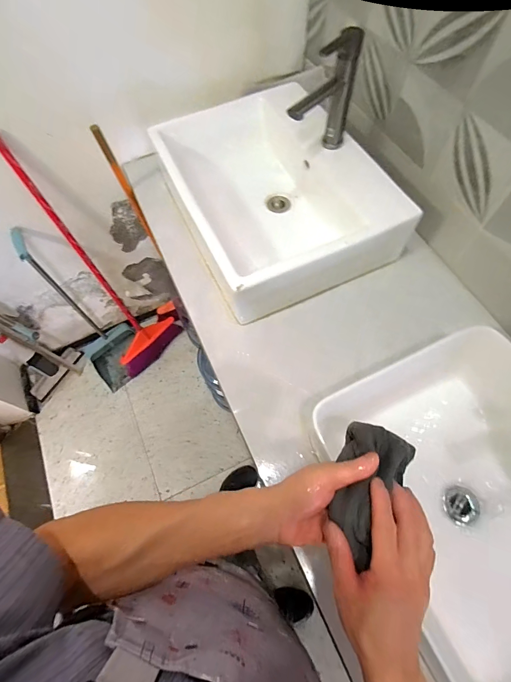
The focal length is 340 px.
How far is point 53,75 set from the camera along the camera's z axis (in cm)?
91.4

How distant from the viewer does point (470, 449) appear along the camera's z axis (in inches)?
23.20

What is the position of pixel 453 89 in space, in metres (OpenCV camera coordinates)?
(0.357, -0.452, 0.618)

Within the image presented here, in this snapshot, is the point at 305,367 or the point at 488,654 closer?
the point at 488,654

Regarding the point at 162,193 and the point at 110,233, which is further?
the point at 110,233

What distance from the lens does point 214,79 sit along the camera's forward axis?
102.1cm

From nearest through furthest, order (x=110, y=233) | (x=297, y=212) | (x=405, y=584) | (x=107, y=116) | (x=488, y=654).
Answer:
(x=405, y=584) < (x=488, y=654) < (x=297, y=212) < (x=107, y=116) < (x=110, y=233)

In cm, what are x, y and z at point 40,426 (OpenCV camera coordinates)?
(-91.9, 36.5, 146.4)

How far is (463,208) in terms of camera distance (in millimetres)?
703

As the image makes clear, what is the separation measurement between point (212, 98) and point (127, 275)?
2.317 feet

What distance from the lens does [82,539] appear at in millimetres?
336

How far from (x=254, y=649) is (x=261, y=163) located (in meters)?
0.933

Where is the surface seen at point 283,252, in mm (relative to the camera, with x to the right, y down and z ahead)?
(69, -217, 842)

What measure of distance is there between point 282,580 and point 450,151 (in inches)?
50.30

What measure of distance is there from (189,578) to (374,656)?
21.6cm

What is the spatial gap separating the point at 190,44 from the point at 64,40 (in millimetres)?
325

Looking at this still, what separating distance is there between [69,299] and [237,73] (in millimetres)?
986

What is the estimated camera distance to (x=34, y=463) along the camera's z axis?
145.5cm

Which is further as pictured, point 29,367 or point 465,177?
point 29,367

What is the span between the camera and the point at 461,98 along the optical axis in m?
0.611

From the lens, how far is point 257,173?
0.887 meters

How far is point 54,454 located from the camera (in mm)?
1419

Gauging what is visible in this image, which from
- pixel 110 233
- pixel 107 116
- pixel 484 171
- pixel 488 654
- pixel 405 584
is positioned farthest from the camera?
pixel 110 233
